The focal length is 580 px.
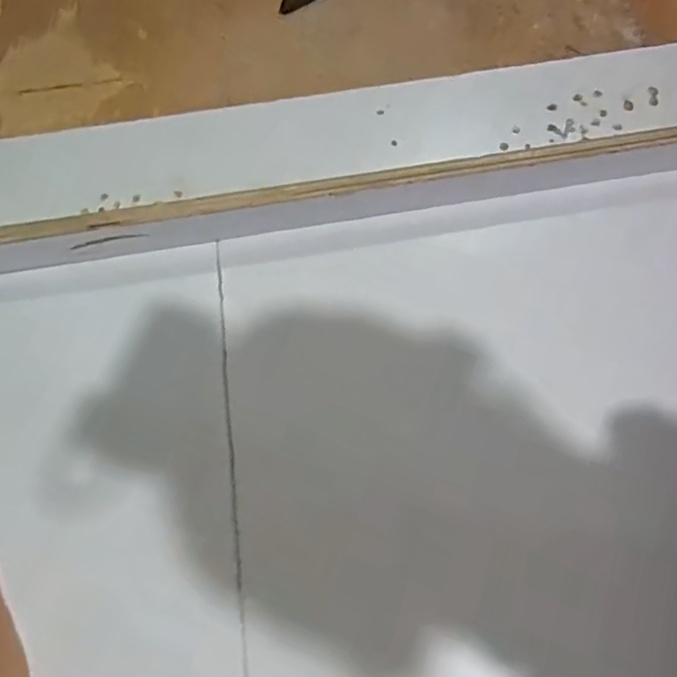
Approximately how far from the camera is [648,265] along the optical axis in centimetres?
45.1

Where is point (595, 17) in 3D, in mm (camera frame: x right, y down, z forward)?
(268, -336, 572)

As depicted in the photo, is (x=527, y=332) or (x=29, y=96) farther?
(x=29, y=96)

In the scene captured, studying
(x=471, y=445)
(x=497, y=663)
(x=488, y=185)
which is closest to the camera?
(x=497, y=663)

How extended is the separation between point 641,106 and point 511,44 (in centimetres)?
15.5

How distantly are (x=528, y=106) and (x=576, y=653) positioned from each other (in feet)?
1.374

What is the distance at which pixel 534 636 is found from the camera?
14.36 inches

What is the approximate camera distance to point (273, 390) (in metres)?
0.427

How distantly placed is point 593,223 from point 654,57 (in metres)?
0.204

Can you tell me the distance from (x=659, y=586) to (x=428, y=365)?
0.633 feet

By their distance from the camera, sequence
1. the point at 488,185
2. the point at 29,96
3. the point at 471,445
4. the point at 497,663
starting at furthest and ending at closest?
the point at 29,96
the point at 488,185
the point at 471,445
the point at 497,663

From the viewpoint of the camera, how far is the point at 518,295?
45.3cm

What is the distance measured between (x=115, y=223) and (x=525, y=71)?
389mm

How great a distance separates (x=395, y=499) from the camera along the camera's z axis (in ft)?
1.339

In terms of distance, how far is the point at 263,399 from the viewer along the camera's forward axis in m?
0.425

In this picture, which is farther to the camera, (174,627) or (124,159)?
(124,159)

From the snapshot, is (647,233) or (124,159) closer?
(647,233)

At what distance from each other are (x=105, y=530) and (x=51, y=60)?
468mm

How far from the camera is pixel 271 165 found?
0.508m

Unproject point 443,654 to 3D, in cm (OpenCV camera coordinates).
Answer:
(6.1, 18.3, 36.3)

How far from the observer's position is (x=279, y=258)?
0.465m

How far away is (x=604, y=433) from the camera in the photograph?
0.407 metres

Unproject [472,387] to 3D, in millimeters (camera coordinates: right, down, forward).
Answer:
(98, 34, 429)
